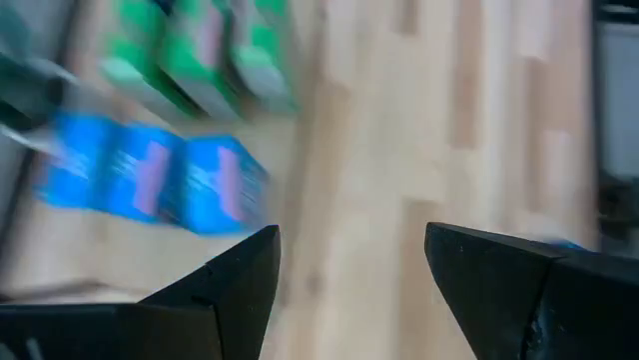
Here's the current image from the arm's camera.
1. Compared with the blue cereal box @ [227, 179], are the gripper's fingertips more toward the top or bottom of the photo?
bottom
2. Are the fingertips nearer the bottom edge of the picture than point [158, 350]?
no
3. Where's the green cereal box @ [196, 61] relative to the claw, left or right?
left
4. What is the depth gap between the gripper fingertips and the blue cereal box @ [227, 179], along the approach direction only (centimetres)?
around 13.9cm
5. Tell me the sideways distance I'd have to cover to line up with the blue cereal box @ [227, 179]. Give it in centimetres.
8.4cm to the left
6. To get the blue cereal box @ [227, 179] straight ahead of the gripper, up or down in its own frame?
down
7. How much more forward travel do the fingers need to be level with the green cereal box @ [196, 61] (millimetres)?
around 192mm
